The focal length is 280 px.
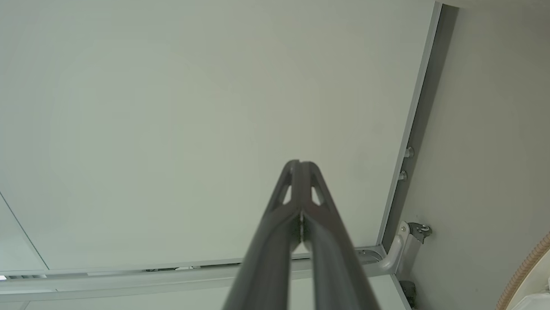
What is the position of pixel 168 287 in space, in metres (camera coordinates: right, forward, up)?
(-0.347, 0.902, -0.431)

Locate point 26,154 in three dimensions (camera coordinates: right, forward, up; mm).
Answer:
(-649, 744, 1)

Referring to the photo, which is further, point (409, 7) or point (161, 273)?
point (161, 273)

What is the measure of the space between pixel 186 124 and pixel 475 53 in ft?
2.400

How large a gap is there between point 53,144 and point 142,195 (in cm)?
25.3

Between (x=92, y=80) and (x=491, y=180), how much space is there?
945 mm

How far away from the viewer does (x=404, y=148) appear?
0.843 metres

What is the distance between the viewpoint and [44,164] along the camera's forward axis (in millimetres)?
764

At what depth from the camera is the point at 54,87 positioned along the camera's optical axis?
2.190 feet

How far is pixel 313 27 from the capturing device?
66.0 cm

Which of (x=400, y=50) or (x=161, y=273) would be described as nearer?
(x=400, y=50)

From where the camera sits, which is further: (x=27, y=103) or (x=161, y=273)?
(x=161, y=273)

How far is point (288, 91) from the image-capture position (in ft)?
2.401

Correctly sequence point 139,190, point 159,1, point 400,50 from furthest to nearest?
1. point 139,190
2. point 400,50
3. point 159,1

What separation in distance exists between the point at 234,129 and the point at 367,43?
0.404 m

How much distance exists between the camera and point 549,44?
1.466 feet

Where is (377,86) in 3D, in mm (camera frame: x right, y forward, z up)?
(275, 739, 184)

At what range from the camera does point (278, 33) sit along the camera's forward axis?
66.4cm

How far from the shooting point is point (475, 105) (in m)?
0.634

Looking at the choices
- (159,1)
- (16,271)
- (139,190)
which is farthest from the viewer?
(16,271)

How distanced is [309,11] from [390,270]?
0.844m

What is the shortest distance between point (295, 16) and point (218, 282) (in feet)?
2.709

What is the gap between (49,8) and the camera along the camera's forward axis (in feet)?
1.942
